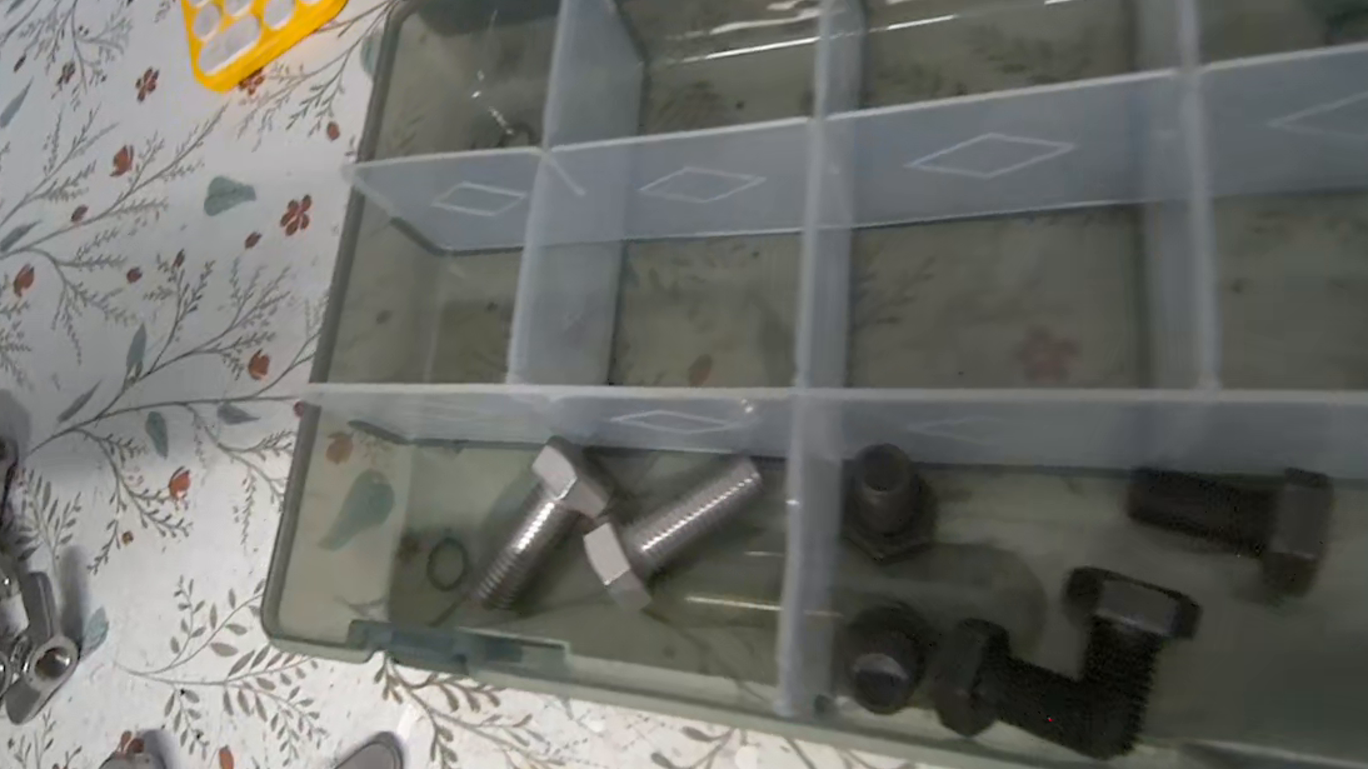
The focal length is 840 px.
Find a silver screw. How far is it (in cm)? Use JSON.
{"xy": [573, 492], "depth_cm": 23.2}
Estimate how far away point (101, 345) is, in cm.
37.4
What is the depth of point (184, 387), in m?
0.345
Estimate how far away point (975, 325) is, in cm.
22.5
